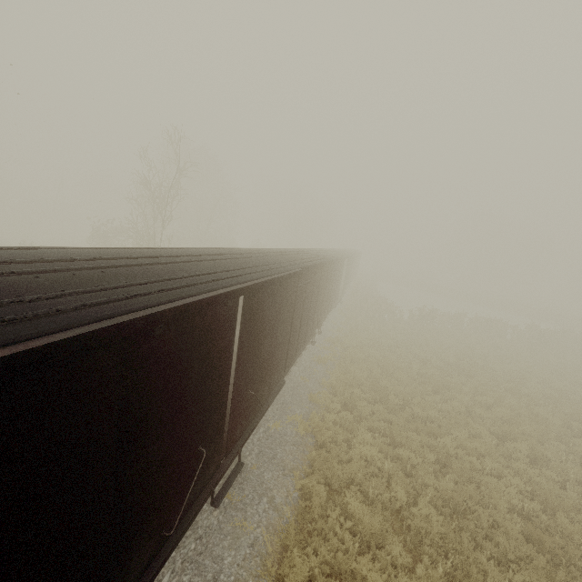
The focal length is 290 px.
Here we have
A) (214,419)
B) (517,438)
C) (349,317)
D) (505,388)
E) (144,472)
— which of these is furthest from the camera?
(349,317)

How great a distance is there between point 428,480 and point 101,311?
9.31 metres

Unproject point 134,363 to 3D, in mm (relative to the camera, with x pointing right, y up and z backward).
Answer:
(-1512, -697, -2805)

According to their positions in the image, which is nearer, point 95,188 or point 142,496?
point 142,496

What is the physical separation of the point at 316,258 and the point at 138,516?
10.5 meters

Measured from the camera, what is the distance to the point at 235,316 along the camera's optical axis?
190 inches

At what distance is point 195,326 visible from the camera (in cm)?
374

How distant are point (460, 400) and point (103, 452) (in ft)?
46.9

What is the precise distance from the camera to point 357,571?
576 cm

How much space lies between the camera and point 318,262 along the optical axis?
37.8 ft

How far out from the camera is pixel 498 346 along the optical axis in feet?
72.4

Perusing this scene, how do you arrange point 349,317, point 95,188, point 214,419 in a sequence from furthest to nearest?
point 95,188 → point 349,317 → point 214,419

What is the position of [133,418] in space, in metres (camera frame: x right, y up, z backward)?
(-1.59, -1.29, -2.94)

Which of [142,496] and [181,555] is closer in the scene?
[142,496]

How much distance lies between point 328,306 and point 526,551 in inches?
494

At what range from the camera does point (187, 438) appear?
409 cm

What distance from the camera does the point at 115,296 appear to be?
281 centimetres

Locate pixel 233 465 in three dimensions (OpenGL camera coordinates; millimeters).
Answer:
(-1419, -4280, -7152)

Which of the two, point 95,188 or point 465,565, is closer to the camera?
point 465,565

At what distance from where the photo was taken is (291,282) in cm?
807
